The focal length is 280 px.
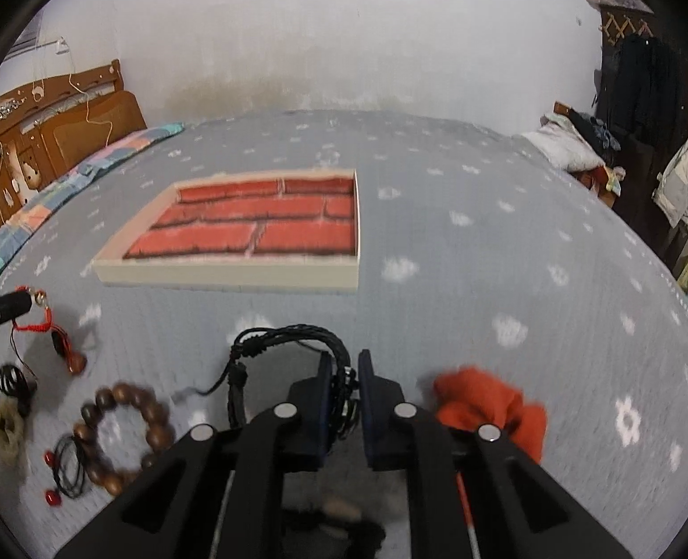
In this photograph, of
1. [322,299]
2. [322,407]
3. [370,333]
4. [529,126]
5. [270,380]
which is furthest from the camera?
[529,126]

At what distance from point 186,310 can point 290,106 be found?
140.2 cm

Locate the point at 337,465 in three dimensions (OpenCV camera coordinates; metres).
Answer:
(-0.004, 0.106, 0.132)

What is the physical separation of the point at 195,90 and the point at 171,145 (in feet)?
2.055

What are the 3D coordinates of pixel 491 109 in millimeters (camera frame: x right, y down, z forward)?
(837, -970, 1174)

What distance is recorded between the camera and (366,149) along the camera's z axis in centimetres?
62.3

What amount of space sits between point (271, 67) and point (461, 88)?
101.6 centimetres

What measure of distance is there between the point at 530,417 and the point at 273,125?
44.53 inches

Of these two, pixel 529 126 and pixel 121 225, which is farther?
pixel 529 126

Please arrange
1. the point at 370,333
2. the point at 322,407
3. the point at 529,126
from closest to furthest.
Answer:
the point at 322,407
the point at 370,333
the point at 529,126

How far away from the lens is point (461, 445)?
5.9 cm

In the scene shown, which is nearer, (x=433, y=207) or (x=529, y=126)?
(x=433, y=207)

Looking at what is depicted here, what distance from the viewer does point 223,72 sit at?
3.501ft

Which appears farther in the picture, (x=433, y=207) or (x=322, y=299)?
(x=433, y=207)

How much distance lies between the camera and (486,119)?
4.005 feet

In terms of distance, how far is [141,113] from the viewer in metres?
1.132

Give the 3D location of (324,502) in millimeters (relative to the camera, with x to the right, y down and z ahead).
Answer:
(-10, 119, 111)

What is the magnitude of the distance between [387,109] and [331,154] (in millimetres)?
932

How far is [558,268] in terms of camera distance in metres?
0.282

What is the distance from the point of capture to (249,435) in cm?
6.1

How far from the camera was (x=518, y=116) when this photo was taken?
116.3 cm

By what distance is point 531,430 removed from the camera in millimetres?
108

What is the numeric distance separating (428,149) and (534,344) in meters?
0.628
